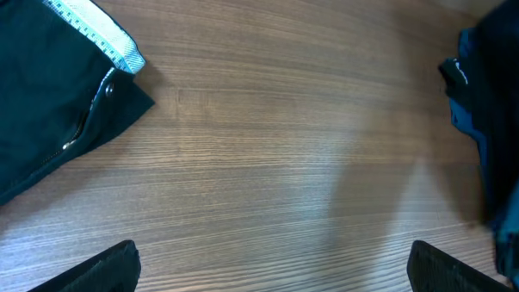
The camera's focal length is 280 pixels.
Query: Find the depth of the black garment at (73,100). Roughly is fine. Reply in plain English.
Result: That's 9 inches.
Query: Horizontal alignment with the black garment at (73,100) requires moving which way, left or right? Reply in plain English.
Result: The answer is left.
